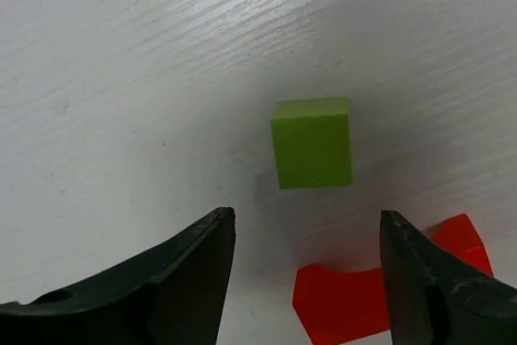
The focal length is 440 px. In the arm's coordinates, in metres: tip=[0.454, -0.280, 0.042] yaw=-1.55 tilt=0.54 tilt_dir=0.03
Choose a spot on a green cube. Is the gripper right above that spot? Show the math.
Green cube: pixel (312, 143)
Spot straight below the gripper: (308, 189)
Gap right in the image ≈ 0.003 m
Gap up in the image ≈ 0.027 m
Image right, in the arm's axes = (cos(yaw), sin(yaw)) = (cos(-1.55), sin(-1.55)) = (0.021, -1.000)
Image up, in the arm's axes = (-sin(yaw), cos(yaw)) = (1.000, 0.021)
Move = gap right · image right + gap up · image up = 0.003 · (0.021, -1.000) + 0.027 · (1.000, 0.021) = (0.027, -0.002) m
New position = tip + move = (0.454, -0.280) + (0.027, -0.002) = (0.481, -0.282) m
Distance to move = √(0.027² + (-0.002)²) = 0.027 m
Lined up (within 0.02 m)? 0.027 ≥ 0.02, so no
